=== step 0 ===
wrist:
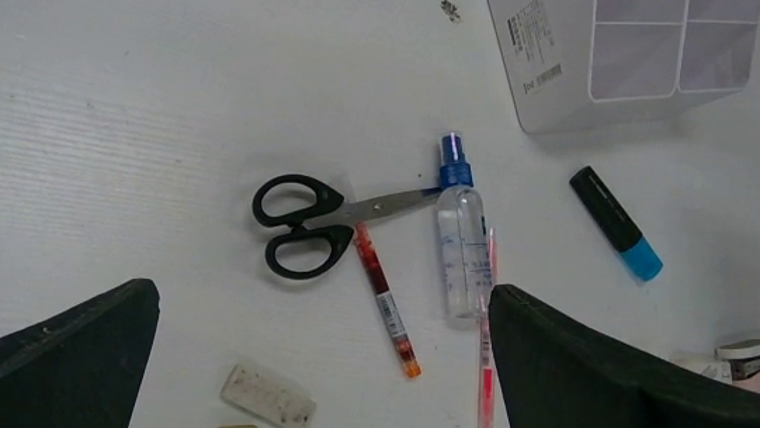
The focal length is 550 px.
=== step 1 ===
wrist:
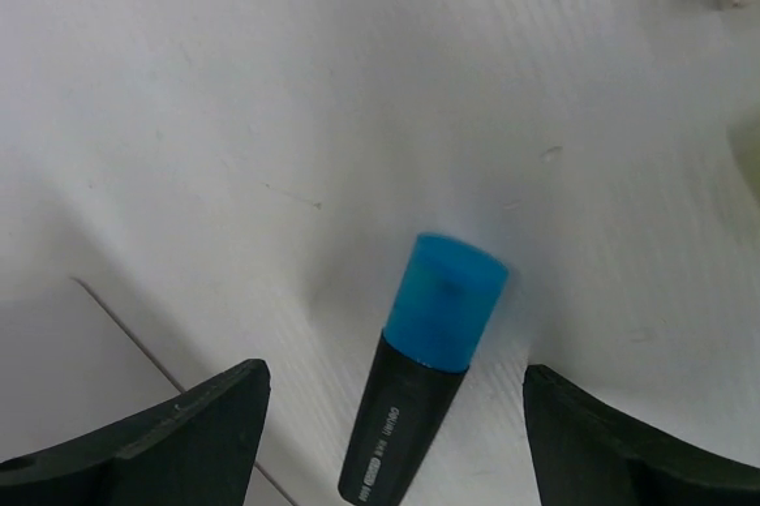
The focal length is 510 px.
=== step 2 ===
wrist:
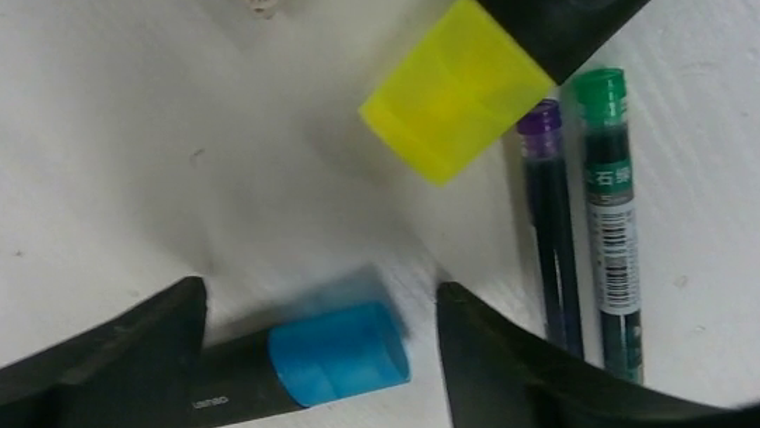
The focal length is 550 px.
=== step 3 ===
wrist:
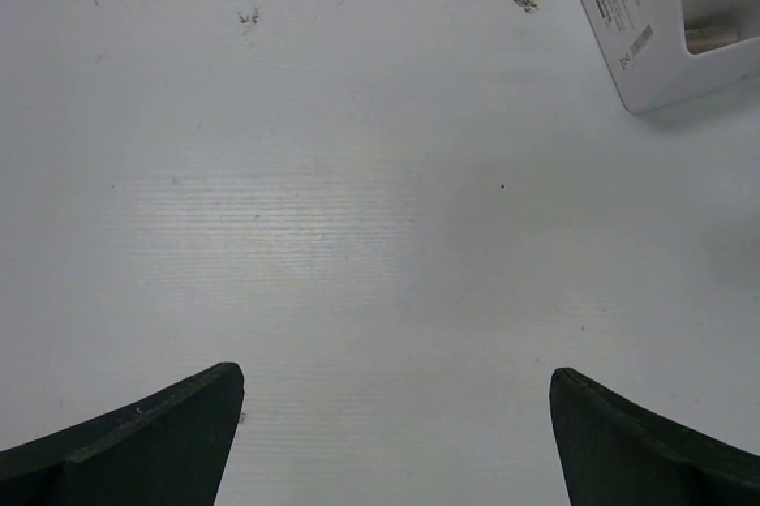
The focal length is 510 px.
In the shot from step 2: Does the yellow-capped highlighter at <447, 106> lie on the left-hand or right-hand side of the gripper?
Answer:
right
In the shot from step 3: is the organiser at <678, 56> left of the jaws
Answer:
nope
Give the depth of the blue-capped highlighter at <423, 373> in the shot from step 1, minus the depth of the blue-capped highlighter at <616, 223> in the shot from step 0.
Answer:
-30.0 centimetres
